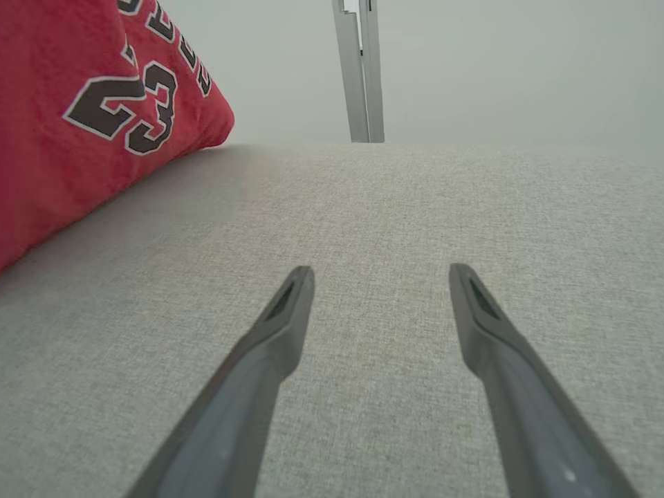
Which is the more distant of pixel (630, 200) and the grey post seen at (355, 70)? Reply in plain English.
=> Ranking pixel (630, 200) and the grey post seen at (355, 70) by depth, the farther comes out as the grey post seen at (355, 70).
